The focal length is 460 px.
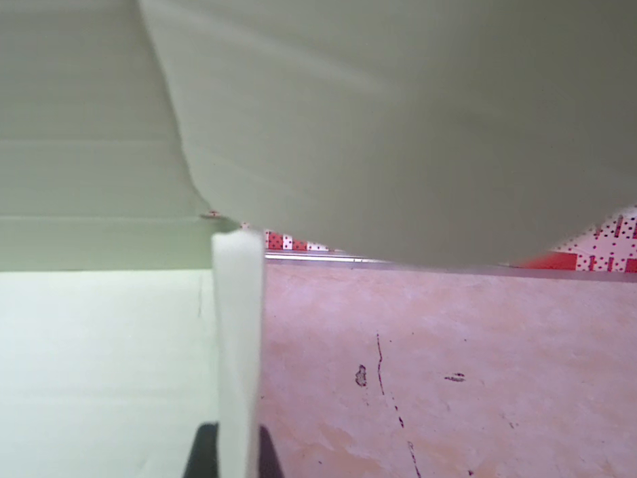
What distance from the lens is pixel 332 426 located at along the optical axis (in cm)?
37.2

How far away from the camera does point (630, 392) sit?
430 mm

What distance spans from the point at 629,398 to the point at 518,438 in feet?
0.345

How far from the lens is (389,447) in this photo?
0.364m

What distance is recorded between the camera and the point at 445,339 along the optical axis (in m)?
0.460

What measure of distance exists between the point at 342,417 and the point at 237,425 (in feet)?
1.115

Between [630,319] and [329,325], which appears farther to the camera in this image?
[630,319]

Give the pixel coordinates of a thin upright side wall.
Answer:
(238,333)

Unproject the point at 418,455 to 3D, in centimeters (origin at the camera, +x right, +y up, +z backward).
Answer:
(6.5, -14.1, -36.2)

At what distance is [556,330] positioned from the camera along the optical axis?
1.589 ft

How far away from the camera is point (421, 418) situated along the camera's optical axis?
1.273 ft

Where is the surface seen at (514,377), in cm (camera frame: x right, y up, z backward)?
(15.2, -10.3, -43.2)

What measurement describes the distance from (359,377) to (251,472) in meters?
0.347

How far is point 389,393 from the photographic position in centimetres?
40.4

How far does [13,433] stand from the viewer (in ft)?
0.332

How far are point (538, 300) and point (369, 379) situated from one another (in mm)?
207
